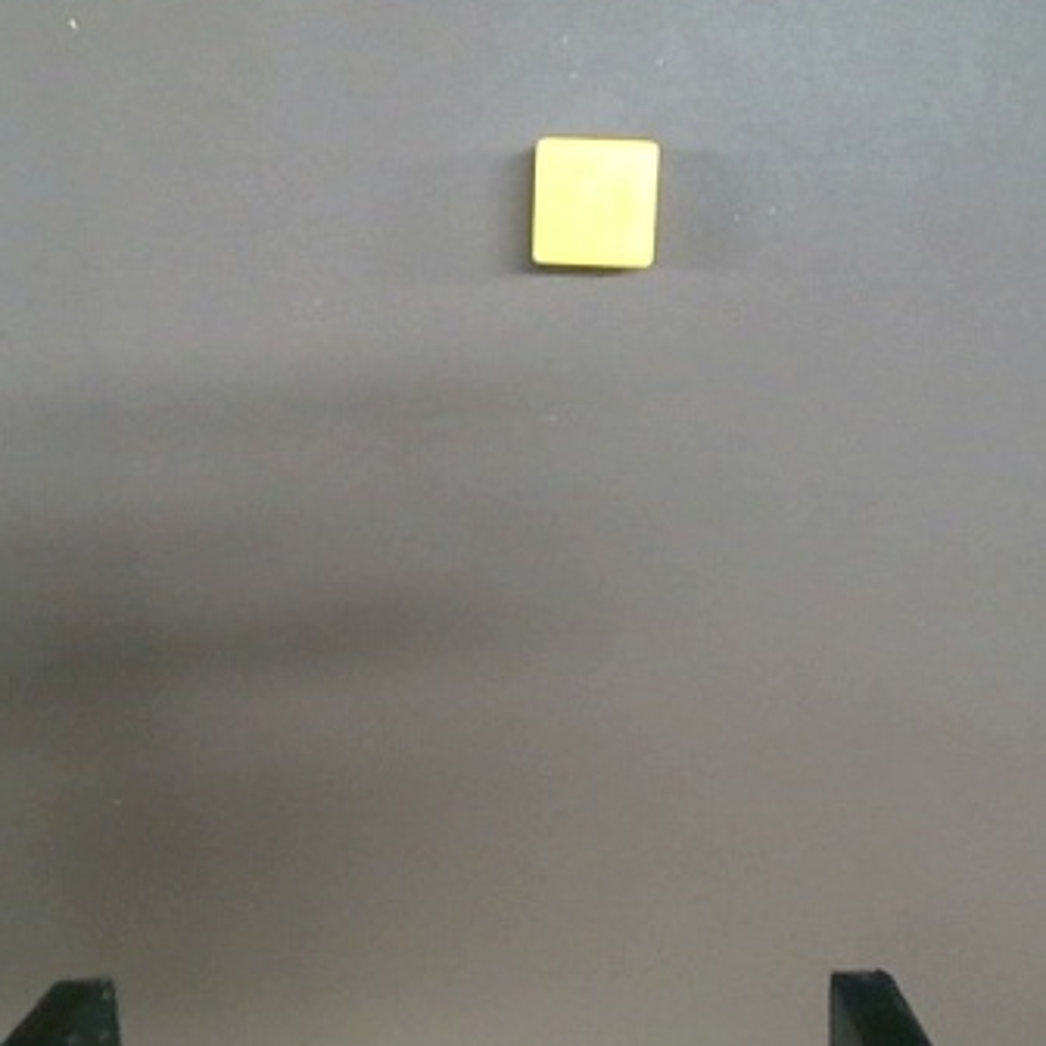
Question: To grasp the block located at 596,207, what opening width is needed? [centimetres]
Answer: Approximately 5.3 centimetres

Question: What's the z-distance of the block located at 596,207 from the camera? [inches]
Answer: Approximately 19.1 inches

